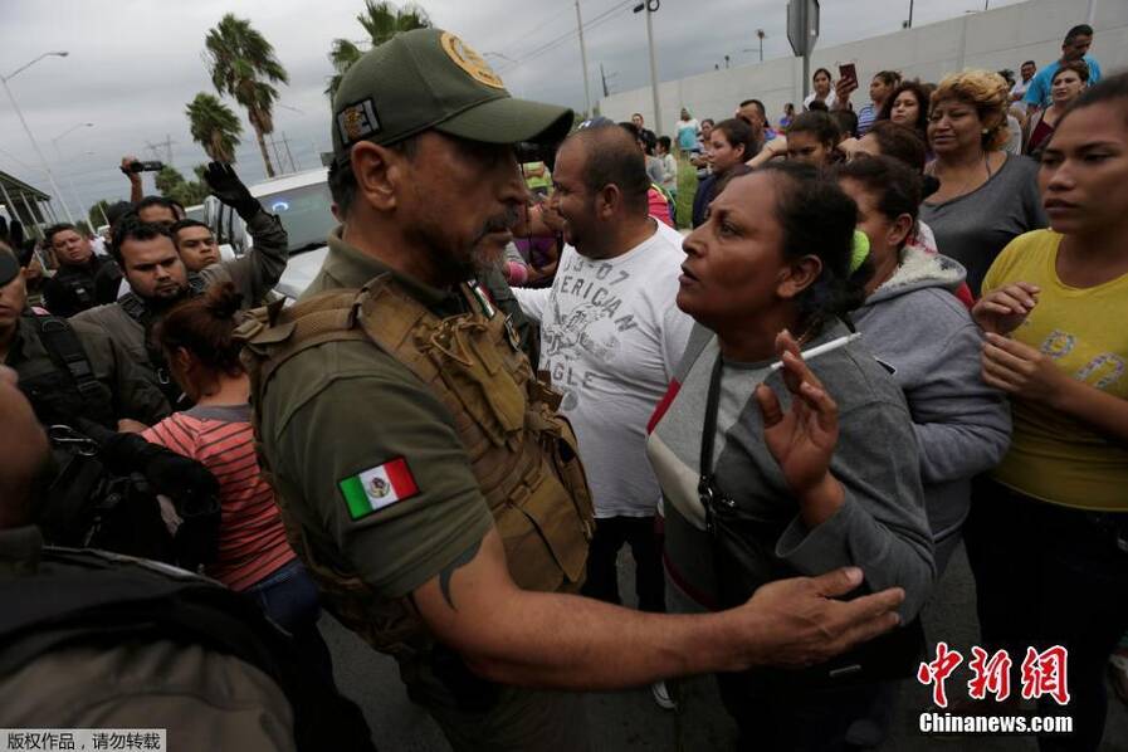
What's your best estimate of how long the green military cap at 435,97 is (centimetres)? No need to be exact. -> 31 cm
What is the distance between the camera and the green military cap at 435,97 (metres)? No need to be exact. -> 0.87 m
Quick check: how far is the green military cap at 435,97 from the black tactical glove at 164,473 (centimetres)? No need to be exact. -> 82 cm
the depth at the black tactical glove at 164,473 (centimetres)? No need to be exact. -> 119 cm
